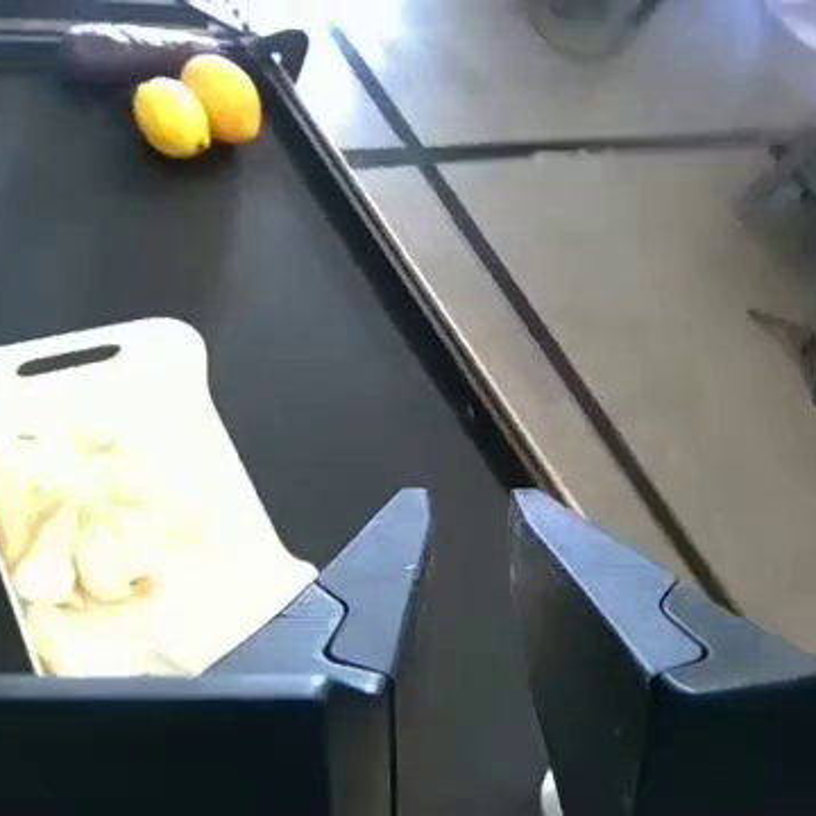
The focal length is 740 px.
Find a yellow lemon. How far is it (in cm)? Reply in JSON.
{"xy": [216, 78], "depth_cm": 60.6}
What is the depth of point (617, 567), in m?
0.078
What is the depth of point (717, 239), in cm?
270.7
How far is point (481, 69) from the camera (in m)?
2.624
